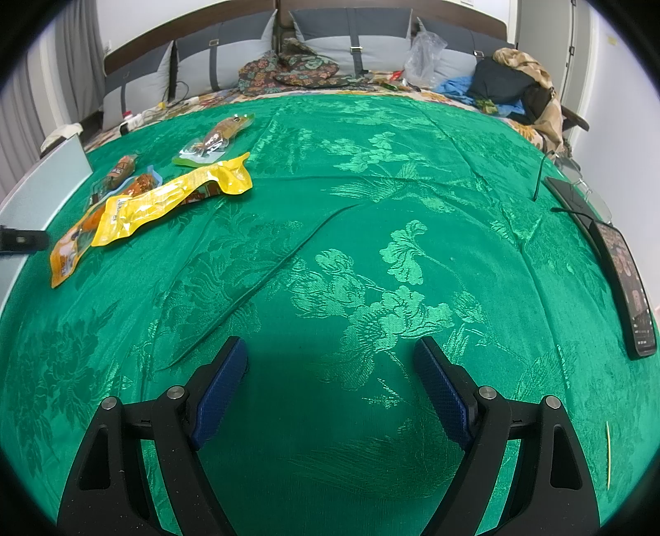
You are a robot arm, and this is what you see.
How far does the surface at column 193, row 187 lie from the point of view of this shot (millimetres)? 184 millimetres
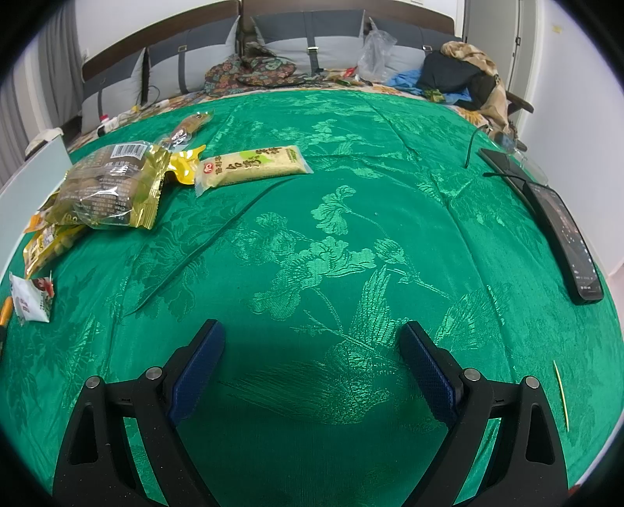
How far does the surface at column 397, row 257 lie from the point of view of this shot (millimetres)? 146 millimetres
